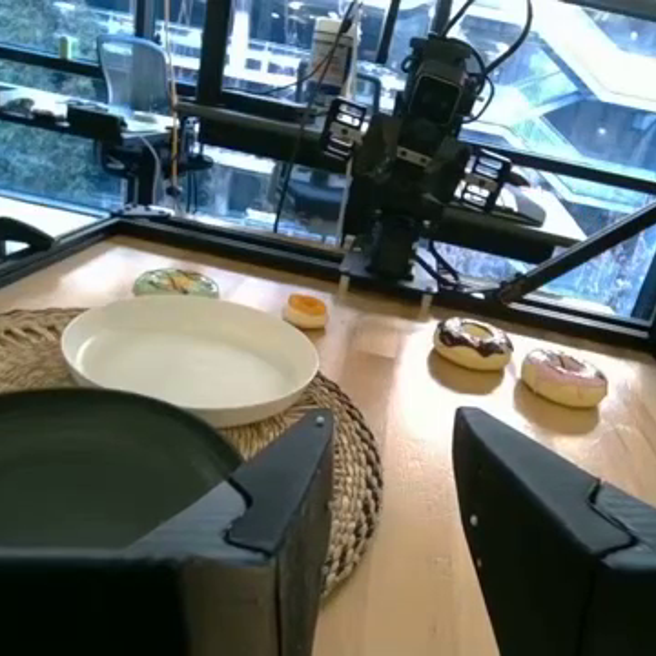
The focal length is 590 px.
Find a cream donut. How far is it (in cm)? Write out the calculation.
Pixel: (560, 376)
Edges: (523, 361), (603, 396)
Size in the image = sqrt((603 - 523)**2 + (396 - 361)**2) = 87 px
True size ~ 8.0 cm
Distance from the camera = focal length * true size / size in the image = 590 * 8.0 / 87 = 54.3 cm
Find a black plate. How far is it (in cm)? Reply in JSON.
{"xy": [44, 467], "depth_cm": 32.6}
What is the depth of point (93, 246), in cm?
71.7
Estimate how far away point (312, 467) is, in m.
0.079
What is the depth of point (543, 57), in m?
3.067
